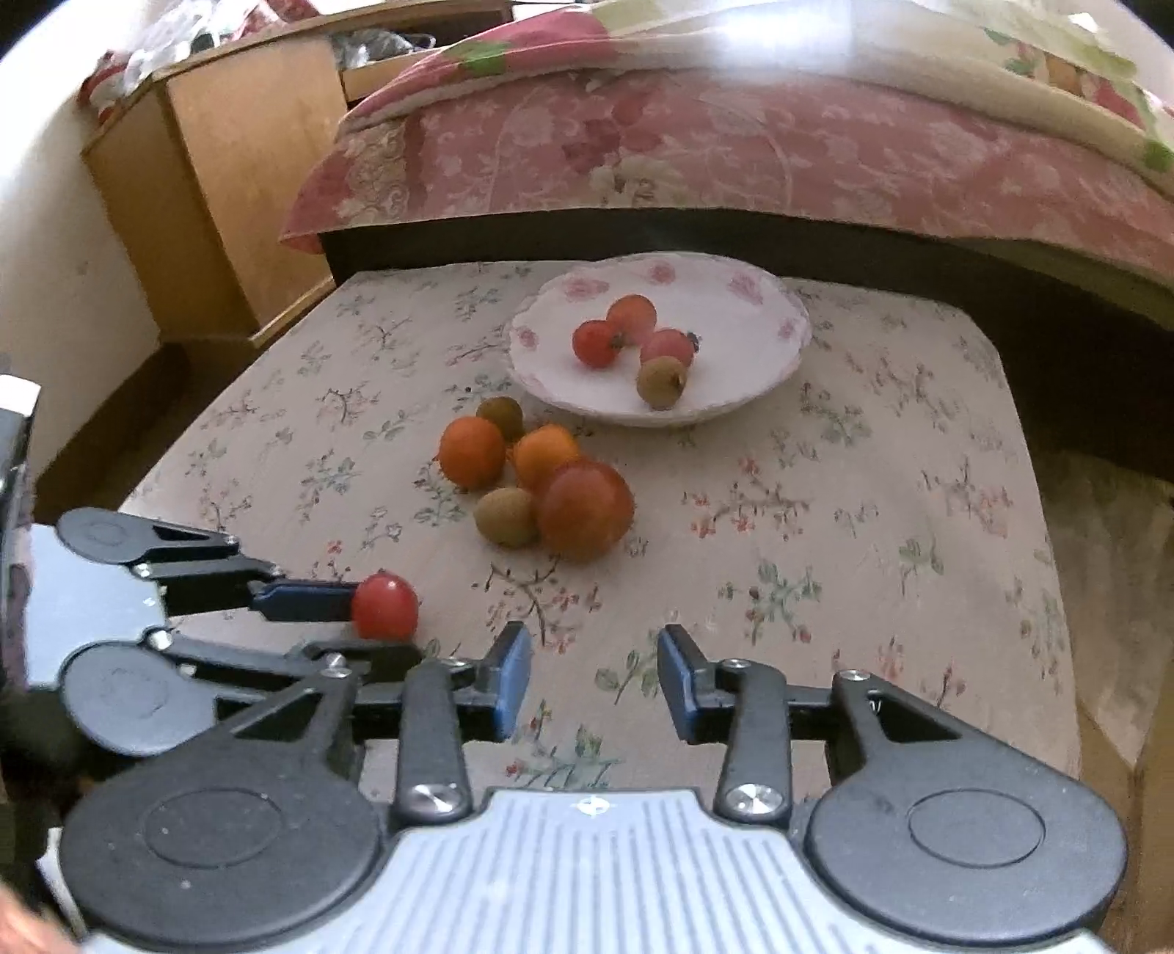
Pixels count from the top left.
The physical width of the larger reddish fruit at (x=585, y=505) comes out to 39 millimeters.
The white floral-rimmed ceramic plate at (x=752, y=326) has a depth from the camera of 320 millimeters.
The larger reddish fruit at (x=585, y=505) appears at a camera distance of 223 millimeters.
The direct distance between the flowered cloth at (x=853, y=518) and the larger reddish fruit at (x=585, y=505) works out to 125 millimeters.
